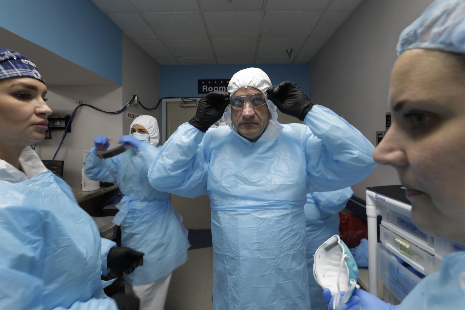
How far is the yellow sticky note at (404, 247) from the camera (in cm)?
91.3
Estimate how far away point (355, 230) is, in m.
2.070
